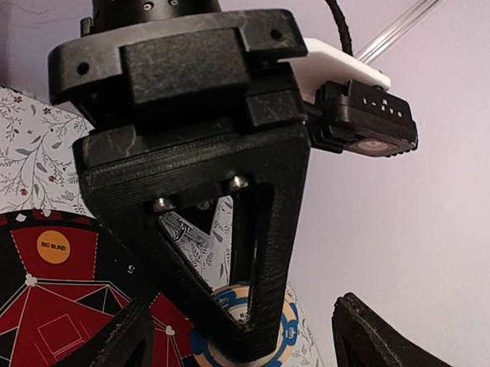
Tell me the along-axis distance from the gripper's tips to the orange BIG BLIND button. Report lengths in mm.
around 169 millimeters
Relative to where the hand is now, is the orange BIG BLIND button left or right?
left
